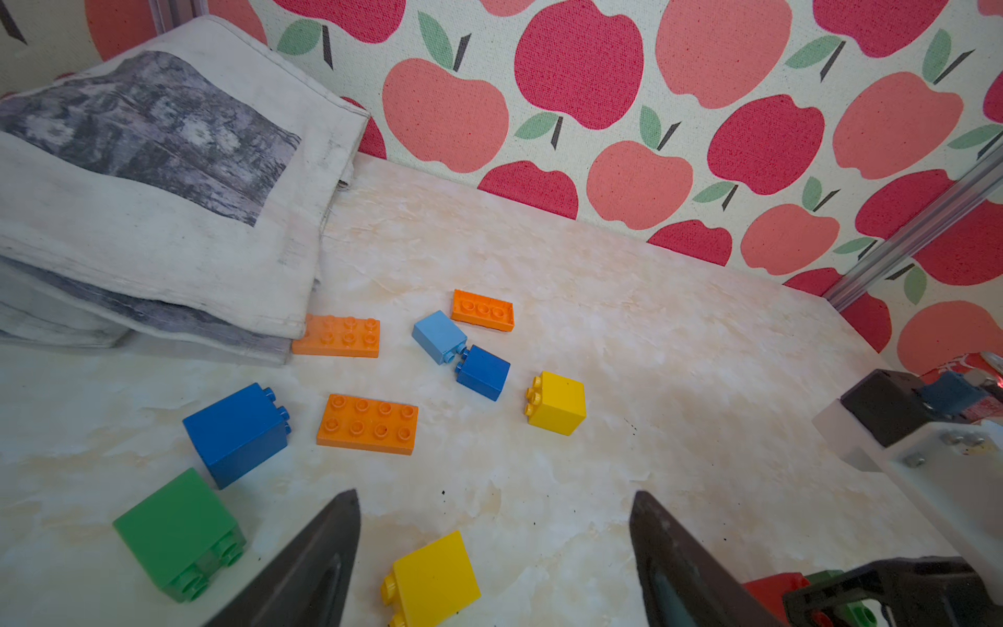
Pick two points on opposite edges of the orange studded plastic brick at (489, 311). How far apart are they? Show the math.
True size ≈ 6.5 cm
Edge pixels: (453, 304), (514, 317)
Size in the image = √((514 - 453)² + (317 - 304)²) = 62 px
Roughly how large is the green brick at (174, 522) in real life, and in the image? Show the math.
True size ≈ 4.6 cm
Edge pixels: (153, 494), (212, 575)
Size in the image = √((212 - 153)² + (575 - 494)²) = 100 px
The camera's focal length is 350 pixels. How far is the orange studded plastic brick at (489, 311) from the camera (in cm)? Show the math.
Distance = focal length · true size / size in the image = 350 · 6.5 / 62 = 36.7 cm
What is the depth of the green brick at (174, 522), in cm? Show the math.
Distance = focal length · true size / size in the image = 350 · 4.6 / 100 = 16.1 cm
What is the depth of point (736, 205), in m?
0.638
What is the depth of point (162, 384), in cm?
23.0
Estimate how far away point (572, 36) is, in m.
0.471
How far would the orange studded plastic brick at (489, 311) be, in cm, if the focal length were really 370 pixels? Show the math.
Distance = focal length · true size / size in the image = 370 · 6.5 / 62 = 38.8 cm
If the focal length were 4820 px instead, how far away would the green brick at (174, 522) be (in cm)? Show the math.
Distance = focal length · true size / size in the image = 4820 · 4.6 / 100 = 221.7 cm
